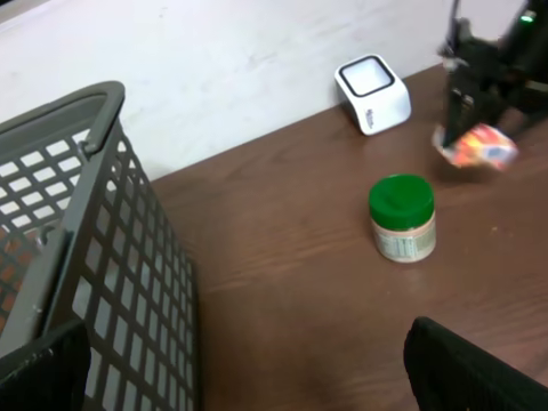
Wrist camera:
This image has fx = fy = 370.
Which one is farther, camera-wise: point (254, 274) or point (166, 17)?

point (166, 17)

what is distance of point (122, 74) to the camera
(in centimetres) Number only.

62.3

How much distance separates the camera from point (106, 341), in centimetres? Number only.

22.1

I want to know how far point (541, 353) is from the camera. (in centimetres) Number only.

33.8

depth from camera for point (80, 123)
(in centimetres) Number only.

39.4

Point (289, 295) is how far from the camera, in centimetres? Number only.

45.2

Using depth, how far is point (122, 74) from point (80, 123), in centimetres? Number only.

27.0

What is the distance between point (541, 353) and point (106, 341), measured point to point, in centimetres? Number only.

35.8

